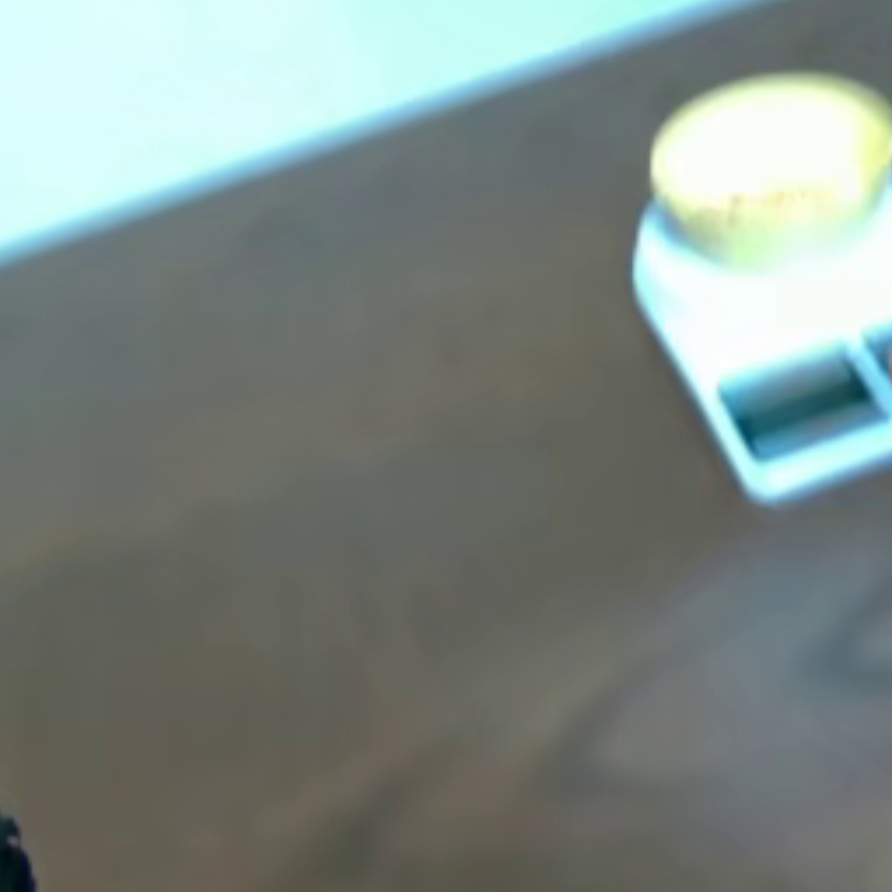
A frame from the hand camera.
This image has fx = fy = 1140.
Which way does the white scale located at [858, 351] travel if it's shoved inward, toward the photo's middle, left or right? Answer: Left
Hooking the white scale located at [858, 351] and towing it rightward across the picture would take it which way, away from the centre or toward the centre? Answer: Away from the centre
